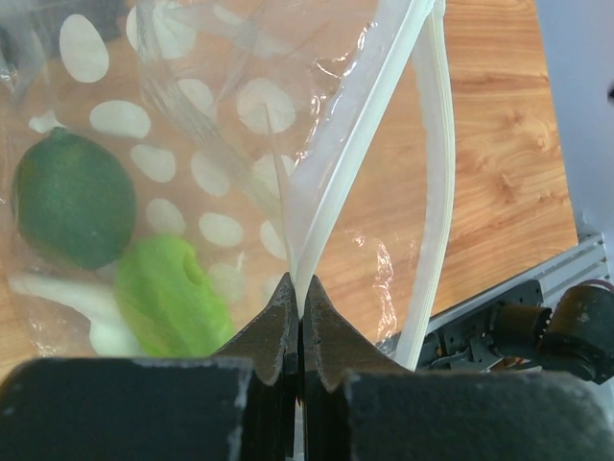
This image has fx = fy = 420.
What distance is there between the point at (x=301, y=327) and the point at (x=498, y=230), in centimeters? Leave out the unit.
49.7
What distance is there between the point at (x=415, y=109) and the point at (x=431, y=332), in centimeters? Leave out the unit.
24.8
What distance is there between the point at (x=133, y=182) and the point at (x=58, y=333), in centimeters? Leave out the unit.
11.3
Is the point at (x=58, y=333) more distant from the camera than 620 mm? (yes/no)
No.
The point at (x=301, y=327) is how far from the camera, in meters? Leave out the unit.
0.099
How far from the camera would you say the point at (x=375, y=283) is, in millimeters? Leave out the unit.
420
